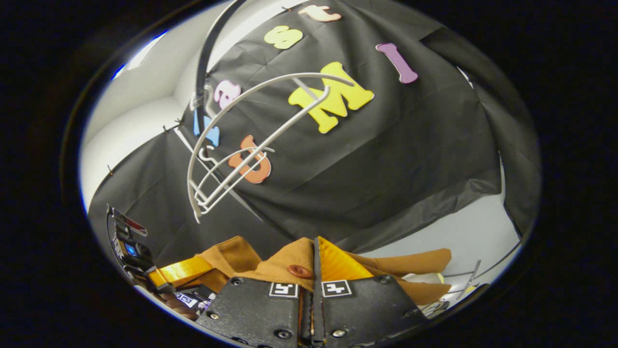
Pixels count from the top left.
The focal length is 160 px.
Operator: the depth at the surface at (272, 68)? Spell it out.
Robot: fifty-eight centimetres
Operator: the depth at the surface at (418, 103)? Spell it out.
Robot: fifty-three centimetres
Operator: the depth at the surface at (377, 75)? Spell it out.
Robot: fifty-one centimetres
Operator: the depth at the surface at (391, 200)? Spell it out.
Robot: eighty-six centimetres
